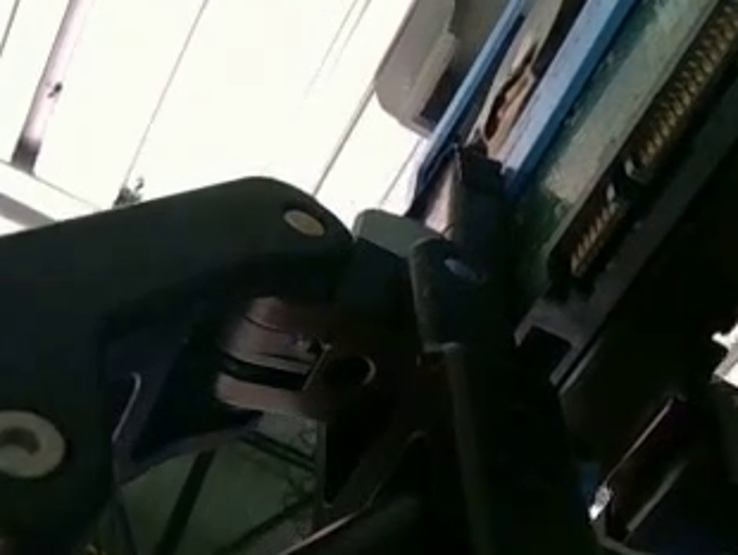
Depth to pixel [141, 313], please. Answer: From the lens, pixel [141, 313] is about 90 millimeters away.
Depth to pixel [65, 537], please. Answer: From the lens, pixel [65, 537] is about 68 millimeters away.
Depth to pixel [620, 94], please. Answer: From the lens, pixel [620, 94] is about 126 millimeters away.
Depth to pixel [360, 160], please. Answer: From the lens, pixel [360, 160] is about 357 millimeters away.
Depth to pixel [379, 263], please. Answer: From the lens, pixel [379, 263] is about 117 millimeters away.
Depth to pixel [572, 479], please. Answer: From the lens, pixel [572, 479] is about 85 millimeters away.
Pixel [360, 160] is how far from pixel [65, 537]? Answer: Measured point to point, pixel [65, 537] and pixel [360, 160] are 296 millimeters apart.
